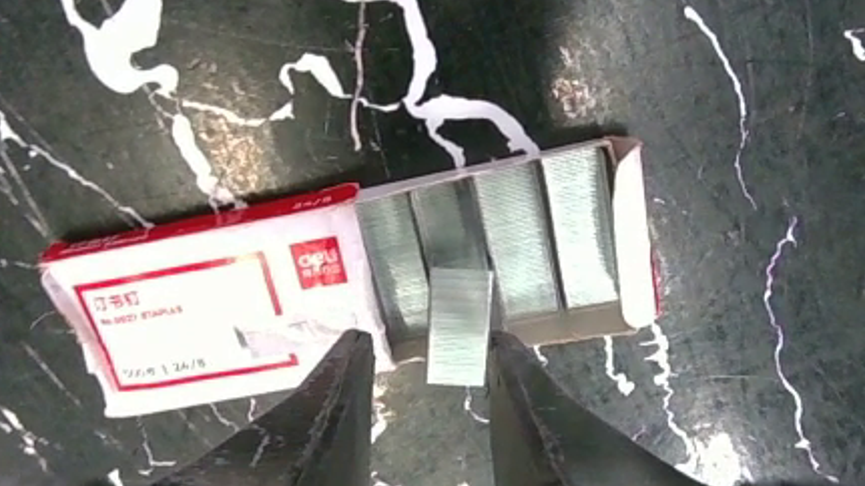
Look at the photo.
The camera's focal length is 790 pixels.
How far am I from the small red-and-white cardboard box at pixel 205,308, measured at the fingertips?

~0.050 metres

